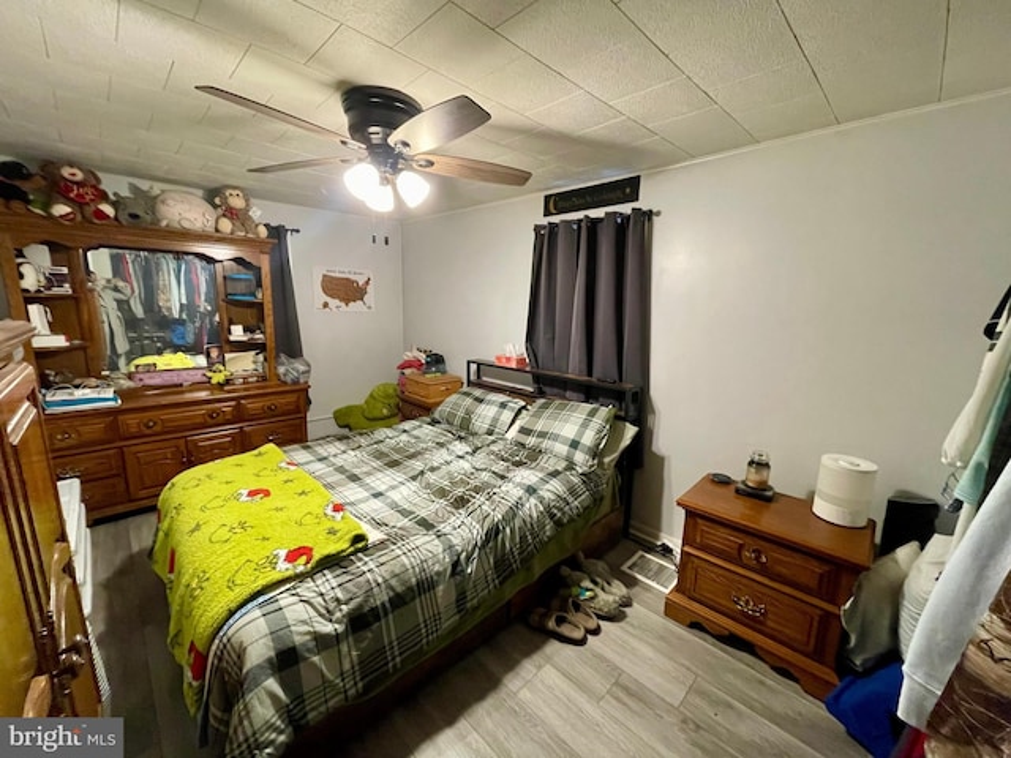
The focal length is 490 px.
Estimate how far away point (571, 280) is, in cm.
270.8
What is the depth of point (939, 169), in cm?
171.5
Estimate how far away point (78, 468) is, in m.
2.472
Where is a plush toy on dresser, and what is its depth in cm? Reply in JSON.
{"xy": [76, 195], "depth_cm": 244.9}
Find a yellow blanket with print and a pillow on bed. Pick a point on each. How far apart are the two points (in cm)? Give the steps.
Yellow blanket with print: pixel (237, 542), depth ≈ 159.8 cm
Pillow on bed: pixel (566, 430), depth ≈ 241.8 cm
Difference in the image plane ≈ 121.3 cm
Depth difference = 241.8 - 159.8 = 82.0 cm
Straight-line distance = √(difference in the image plane² + depth difference²) = √(121.3² + 82.0²) = 146.4 cm
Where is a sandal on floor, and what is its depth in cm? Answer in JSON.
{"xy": [558, 626], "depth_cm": 196.4}
